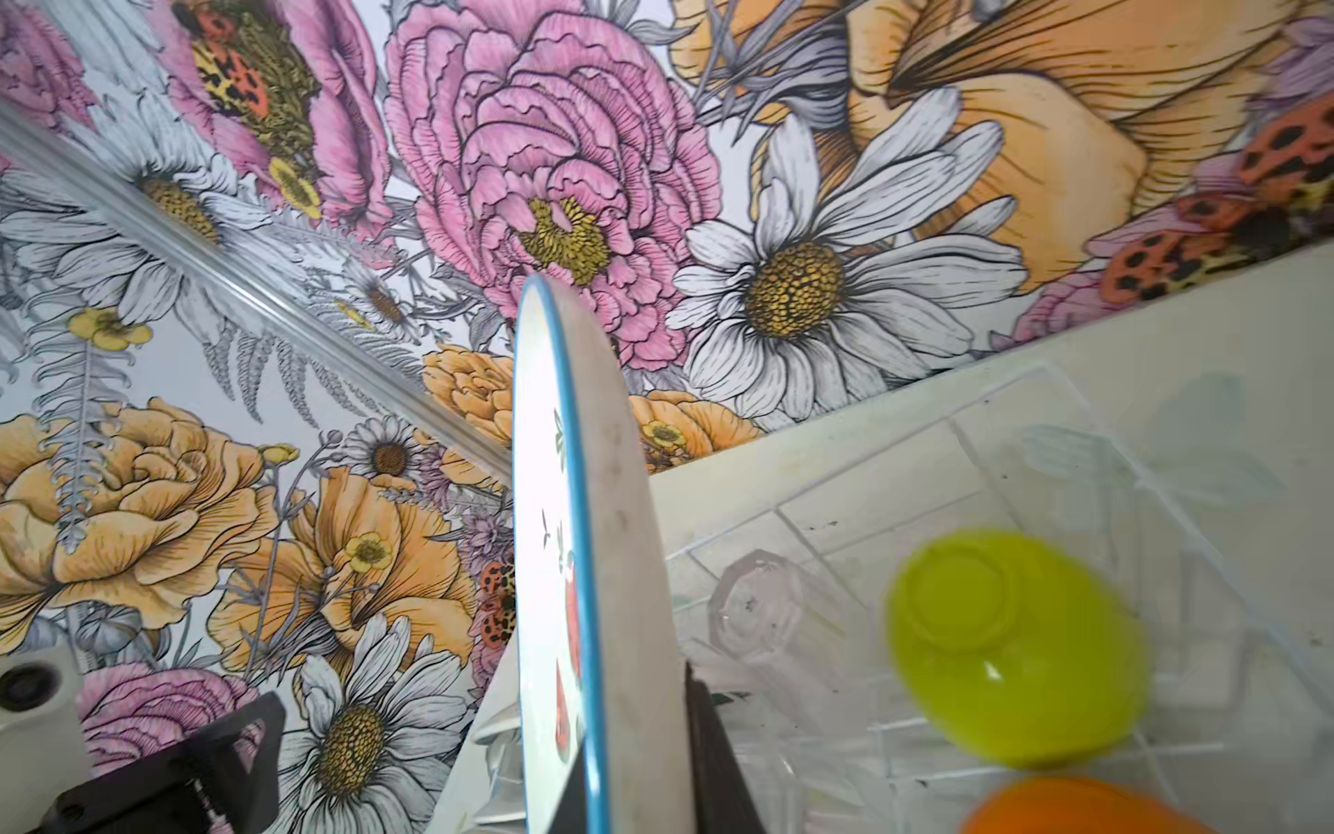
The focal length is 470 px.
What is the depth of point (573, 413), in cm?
6.7
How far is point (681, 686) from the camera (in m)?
0.061
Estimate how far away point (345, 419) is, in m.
0.752
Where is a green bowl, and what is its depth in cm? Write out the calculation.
Pixel: (1011, 643)
Edges: (961, 746), (1071, 558)
Span in pixels = sqrt((1071 - 961)**2 + (746 - 558)**2) = 218 px
Real span ~ 9.8 cm
Depth = focal length * real span / span in pixels = 470 * 9.8 / 218 = 21.1 cm
